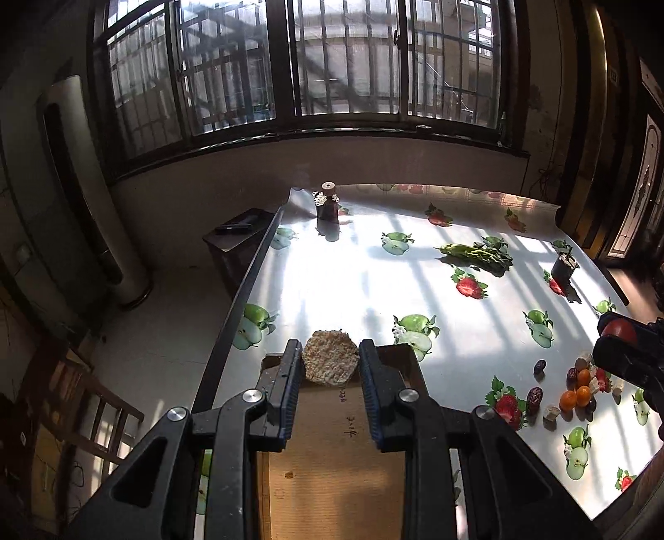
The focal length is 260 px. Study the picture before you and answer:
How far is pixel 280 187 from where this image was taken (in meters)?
1.270

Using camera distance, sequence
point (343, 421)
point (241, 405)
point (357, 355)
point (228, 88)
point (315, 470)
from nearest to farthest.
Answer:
point (241, 405), point (357, 355), point (315, 470), point (343, 421), point (228, 88)

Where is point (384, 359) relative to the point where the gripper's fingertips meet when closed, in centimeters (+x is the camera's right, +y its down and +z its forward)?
(7.4, 7.5, 20.3)

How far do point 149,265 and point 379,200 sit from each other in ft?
6.070

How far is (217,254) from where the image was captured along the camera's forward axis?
3.720 ft

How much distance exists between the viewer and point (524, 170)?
1.063m

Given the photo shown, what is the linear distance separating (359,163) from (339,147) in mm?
129

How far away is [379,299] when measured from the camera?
1.423 ft

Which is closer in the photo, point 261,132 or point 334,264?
point 334,264

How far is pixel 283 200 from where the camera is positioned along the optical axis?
1318mm

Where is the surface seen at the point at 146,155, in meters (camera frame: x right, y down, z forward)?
(-1.216, -0.819, 1.210)

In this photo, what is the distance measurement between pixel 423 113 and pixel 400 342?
4.126 feet

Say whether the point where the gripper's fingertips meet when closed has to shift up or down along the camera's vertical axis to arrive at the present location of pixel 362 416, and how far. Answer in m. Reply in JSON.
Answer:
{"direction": "down", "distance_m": 0.136}

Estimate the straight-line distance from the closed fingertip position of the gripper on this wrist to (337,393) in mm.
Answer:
213

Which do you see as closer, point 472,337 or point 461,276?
point 472,337

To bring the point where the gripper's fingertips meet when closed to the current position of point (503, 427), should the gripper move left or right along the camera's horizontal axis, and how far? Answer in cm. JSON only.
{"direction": "right", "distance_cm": 5.2}

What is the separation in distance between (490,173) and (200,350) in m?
1.857

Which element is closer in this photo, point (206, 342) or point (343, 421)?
point (343, 421)

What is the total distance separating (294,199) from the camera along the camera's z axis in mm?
642

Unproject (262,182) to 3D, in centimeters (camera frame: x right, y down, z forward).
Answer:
(-36.4, -51.1, 124.9)

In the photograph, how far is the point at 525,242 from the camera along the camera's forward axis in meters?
0.539

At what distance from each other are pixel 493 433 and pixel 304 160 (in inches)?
51.01

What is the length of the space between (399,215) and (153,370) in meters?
1.417

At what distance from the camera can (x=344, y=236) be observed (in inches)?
22.95

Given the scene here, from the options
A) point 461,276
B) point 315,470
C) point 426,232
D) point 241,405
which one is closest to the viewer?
point 241,405

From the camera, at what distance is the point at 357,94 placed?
106.1cm

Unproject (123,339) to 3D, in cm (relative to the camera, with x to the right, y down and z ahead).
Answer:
(-137.0, 39.8, 123.8)
